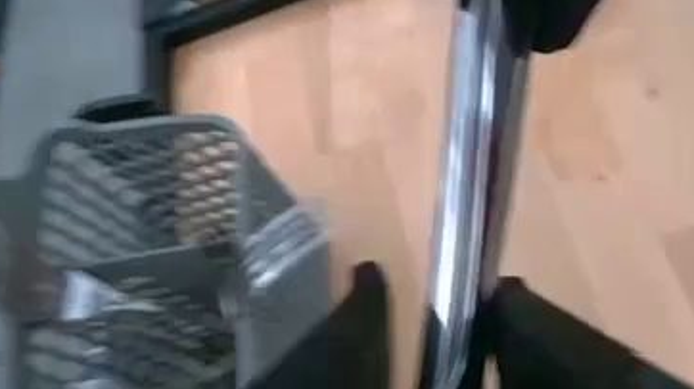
- Distance from pixel column 142, row 94 to the silver utensil at column 461, row 171, in m? Format: JSON
- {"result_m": 0.42}
- For the log: distance between pixel column 614, row 317 and pixel column 66, row 290, in m? Format: JSON
- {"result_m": 0.27}
- Please report the distance between the lens and the silver utensil at column 461, row 171. (in m) Format: JSON
- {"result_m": 0.10}
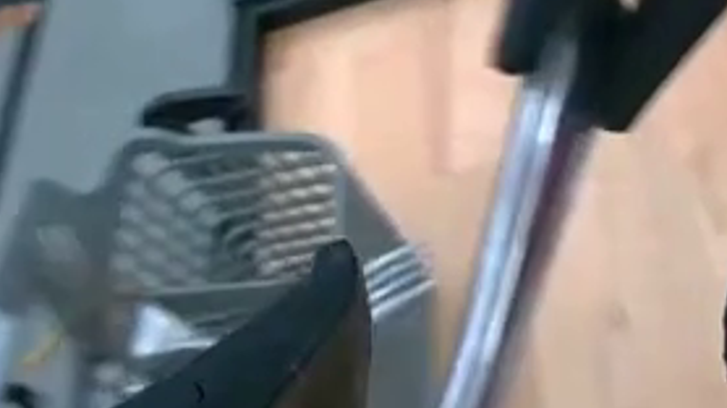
- Distance from pixel column 84, row 71 to pixel column 53, row 275, in m? Format: JSON
- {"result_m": 1.84}
- For the log: distance between pixel column 356, row 35 and the knife at column 519, row 231, in m? Format: JSON
- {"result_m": 0.44}
- Please report the distance between the lens and pixel column 105, row 278. (in m) Format: JSON
- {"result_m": 0.35}
